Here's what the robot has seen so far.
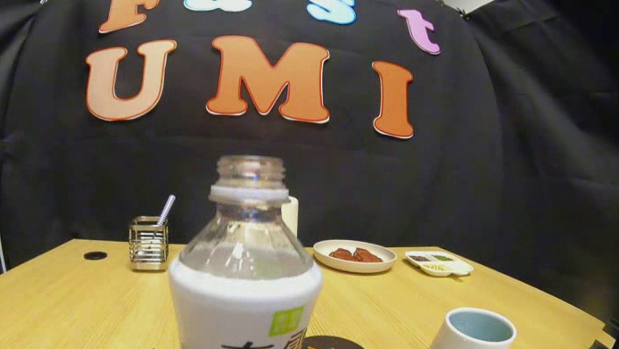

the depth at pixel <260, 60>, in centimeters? 77.9
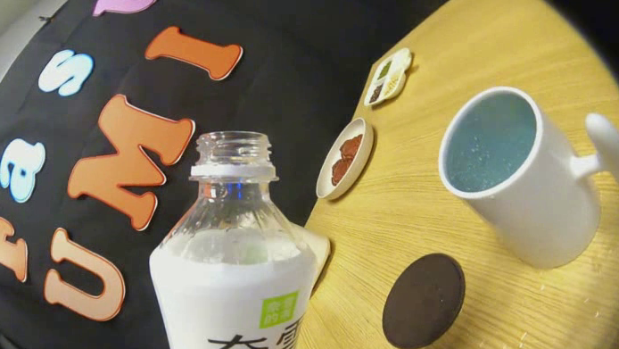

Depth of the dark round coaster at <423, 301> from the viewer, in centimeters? 20.7
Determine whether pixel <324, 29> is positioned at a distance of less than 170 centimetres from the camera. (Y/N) Y
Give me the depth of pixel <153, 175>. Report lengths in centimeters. 66.1
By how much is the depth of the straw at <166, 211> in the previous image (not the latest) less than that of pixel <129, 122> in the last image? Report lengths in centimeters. 16.8
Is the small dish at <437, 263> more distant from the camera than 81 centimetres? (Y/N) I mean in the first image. N
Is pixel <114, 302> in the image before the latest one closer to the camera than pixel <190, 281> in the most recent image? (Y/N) N
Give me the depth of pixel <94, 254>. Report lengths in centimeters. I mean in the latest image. 60.6
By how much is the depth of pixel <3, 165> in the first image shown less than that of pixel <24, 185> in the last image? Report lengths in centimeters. 9.0
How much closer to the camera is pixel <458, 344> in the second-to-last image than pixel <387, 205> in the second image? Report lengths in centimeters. 22.2
